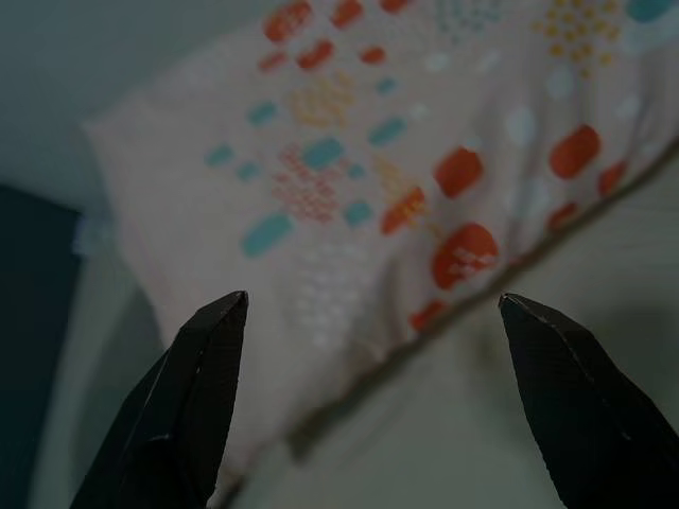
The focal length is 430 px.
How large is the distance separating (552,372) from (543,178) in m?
0.213

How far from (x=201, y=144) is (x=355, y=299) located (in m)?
0.202

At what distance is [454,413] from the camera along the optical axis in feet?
1.148

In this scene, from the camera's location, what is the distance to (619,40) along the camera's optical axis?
26.5 cm

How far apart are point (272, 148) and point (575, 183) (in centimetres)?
21.7

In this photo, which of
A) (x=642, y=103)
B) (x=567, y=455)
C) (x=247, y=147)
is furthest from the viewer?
(x=247, y=147)

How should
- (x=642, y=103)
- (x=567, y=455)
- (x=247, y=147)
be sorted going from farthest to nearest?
1. (x=247, y=147)
2. (x=642, y=103)
3. (x=567, y=455)

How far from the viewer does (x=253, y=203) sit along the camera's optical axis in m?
0.320

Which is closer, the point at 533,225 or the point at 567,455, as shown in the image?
the point at 567,455

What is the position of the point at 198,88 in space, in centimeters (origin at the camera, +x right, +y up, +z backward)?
(-13.7, 15.6, -41.7)

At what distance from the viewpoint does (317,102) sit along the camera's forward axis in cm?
34.9

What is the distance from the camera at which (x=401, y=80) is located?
327 mm

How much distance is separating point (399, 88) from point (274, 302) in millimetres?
184

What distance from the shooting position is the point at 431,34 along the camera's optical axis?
12.93 inches

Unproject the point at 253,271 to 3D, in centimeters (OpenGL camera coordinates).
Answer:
(-6.0, -1.6, -29.8)

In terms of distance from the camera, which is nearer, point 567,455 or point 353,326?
point 567,455

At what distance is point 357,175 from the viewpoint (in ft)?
0.999

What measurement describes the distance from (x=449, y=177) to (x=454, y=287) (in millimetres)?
73

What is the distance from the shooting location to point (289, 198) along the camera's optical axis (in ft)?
1.025

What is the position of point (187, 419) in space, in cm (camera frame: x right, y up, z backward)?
(-2.5, -2.9, -7.1)

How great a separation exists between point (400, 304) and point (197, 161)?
0.686 feet

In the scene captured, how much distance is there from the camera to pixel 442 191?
272 millimetres
